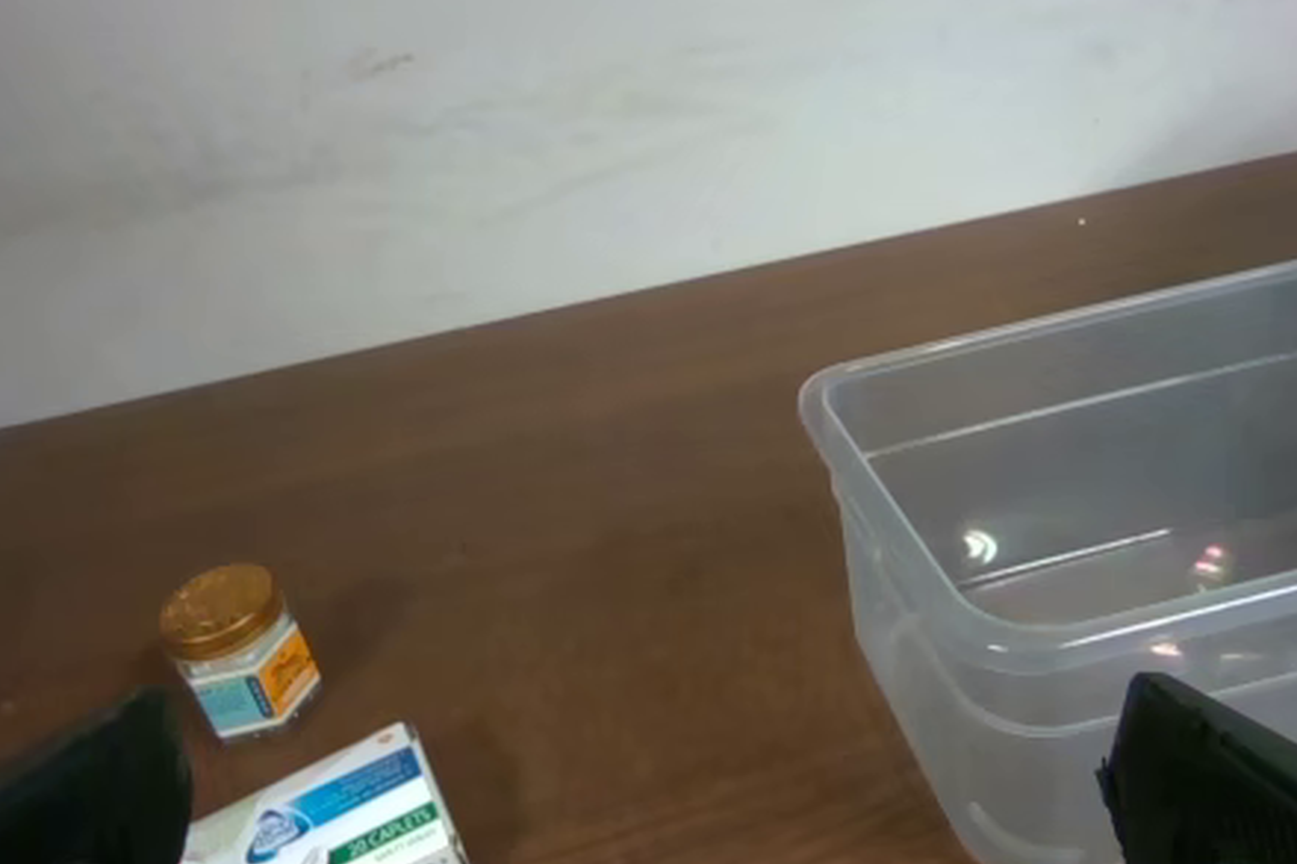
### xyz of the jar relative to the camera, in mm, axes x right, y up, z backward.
(-143, -76, -315)

